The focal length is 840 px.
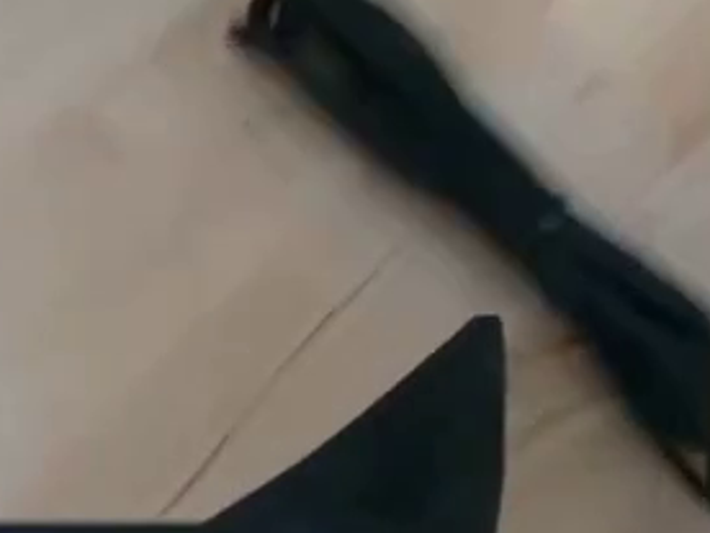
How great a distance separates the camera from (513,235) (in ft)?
0.498

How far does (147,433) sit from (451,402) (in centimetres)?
9.8

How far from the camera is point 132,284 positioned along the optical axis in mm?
166

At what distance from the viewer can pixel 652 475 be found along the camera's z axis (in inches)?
6.70

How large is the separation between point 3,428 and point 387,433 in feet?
0.359

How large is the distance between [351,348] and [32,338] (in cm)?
5.6

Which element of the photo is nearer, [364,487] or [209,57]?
[364,487]

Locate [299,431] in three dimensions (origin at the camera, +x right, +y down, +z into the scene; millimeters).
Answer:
(-9, 31, 166)

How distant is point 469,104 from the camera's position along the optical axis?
0.156m

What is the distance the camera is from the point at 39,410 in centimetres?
16.4

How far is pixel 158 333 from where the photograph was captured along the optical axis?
6.52 inches

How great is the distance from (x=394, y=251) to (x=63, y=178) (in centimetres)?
6.2

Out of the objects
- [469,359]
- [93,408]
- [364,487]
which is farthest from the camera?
[93,408]

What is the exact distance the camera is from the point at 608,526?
0.556 ft

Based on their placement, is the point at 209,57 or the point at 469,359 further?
the point at 209,57

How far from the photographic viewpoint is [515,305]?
170mm

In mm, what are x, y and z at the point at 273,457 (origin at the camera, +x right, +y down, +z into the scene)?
(-14, 35, 166)

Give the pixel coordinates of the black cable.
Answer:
(461,158)
